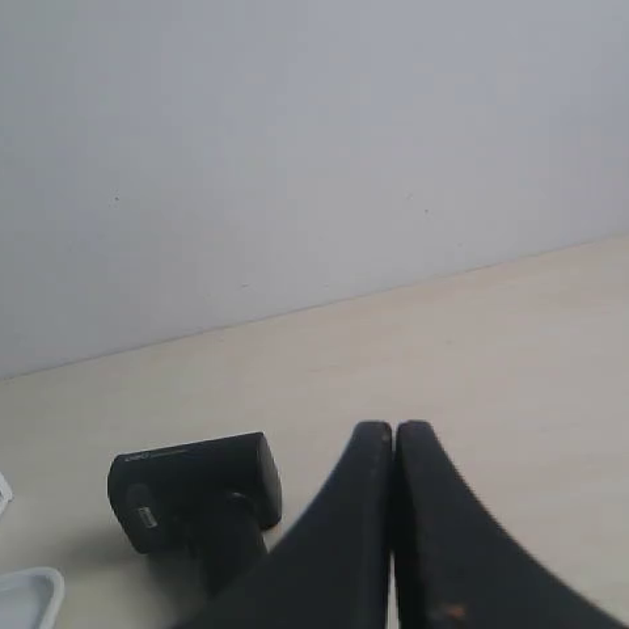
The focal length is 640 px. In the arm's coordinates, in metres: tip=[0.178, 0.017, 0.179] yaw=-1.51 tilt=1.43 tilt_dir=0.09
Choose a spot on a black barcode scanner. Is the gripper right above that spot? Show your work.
Black barcode scanner: at (206, 497)
Spot straight below the gripper: below the image
Error right in the image ≈ -0.152 m
Error up in the image ≈ 0.194 m
Image right, in the arm's axes = (cos(yaw), sin(yaw)) = (cos(-1.51), sin(-1.51)) = (0.061, -0.998)
Image up, in the arm's axes = (-sin(yaw), cos(yaw)) = (0.998, 0.061)
Move = error right × image right + error up × image up = -0.152 × (0.061, -0.998) + 0.194 × (0.998, 0.061) = (0.184, 0.164) m
New position = tip + move = (0.178, 0.017) + (0.184, 0.164) = (0.362, 0.181) m
Length of the move = √(0.184² + 0.164²) = 0.246 m
Lined up (within 0.02 m)? 0.246 ≥ 0.02, so no
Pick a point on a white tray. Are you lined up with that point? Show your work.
White tray: at (22, 599)
Spot straight below the gripper: below the image
Error right in the image ≈ -0.280 m
Error up in the image ≈ 0.174 m
Image right, in the arm's axes = (cos(yaw), sin(yaw)) = (cos(-1.51), sin(-1.51)) = (0.061, -0.998)
Image up, in the arm's axes = (-sin(yaw), cos(yaw)) = (0.998, 0.061)
Move = error right × image right + error up × image up = -0.280 × (0.061, -0.998) + 0.174 × (0.998, 0.061) = (0.157, 0.290) m
New position = tip + move = (0.178, 0.017) + (0.157, 0.290) = (0.335, 0.307) m
Length of the move = √(0.157² + 0.290²) = 0.330 m
Lined up (within 0.02 m)? 0.330 ≥ 0.02, so no
